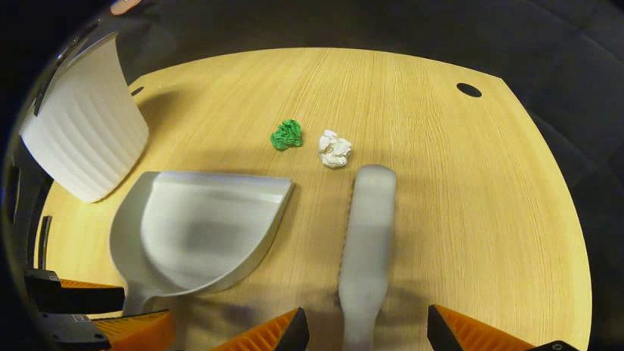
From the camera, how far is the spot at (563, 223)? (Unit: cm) 18.0 cm
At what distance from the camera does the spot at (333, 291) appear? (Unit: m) 0.182 m
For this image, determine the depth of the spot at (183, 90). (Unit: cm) 47.3 cm
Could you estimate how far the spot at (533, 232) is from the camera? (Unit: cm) 18.5 cm
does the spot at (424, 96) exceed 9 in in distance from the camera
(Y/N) Y
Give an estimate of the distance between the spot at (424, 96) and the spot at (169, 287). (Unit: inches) 18.2 in
